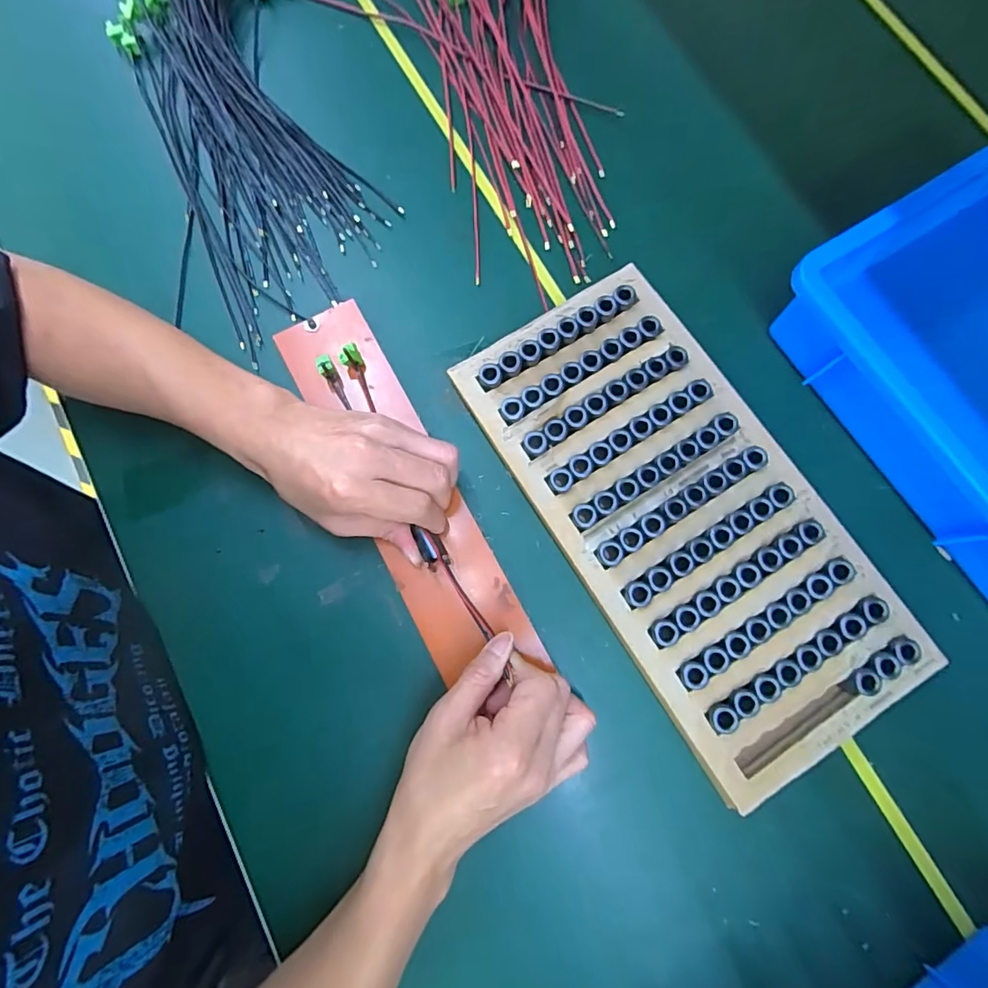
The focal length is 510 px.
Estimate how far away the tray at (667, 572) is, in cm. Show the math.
Edges: (526, 324), (842, 744)
Actual span ≈ 38.1 cm
Apparent span = √((842 − 526)² + (744 − 324)²) = 526 px
Distance = focal length × actual span ÷ apparent span = 510 × 38.1 ÷ 526 = 36.9 cm
